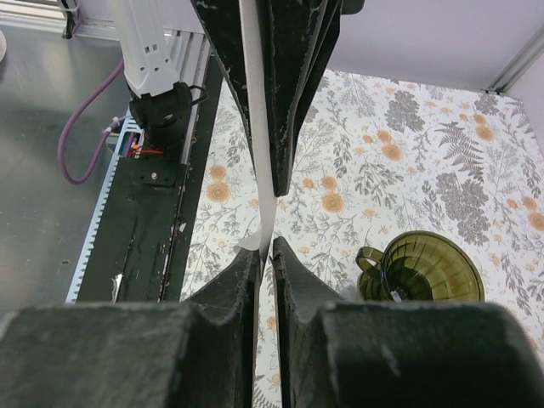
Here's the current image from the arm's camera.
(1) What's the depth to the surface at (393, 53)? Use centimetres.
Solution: It's 78.6 centimetres away.
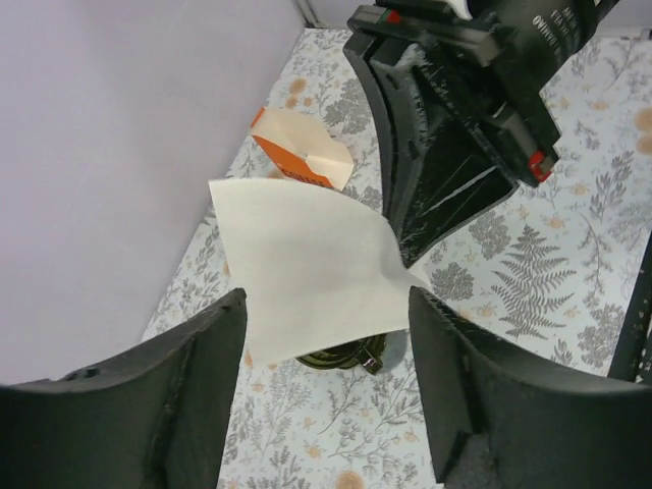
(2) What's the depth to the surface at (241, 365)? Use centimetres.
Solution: It's 65.3 centimetres away.
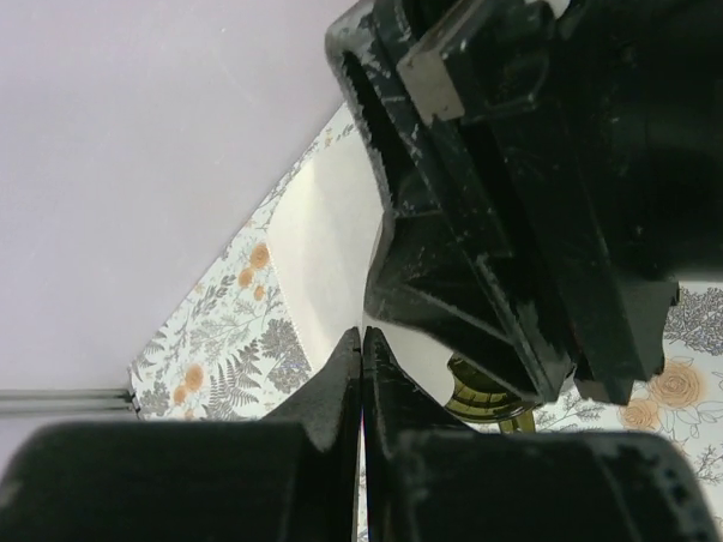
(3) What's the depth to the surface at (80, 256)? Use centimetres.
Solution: It's 61.8 centimetres away.
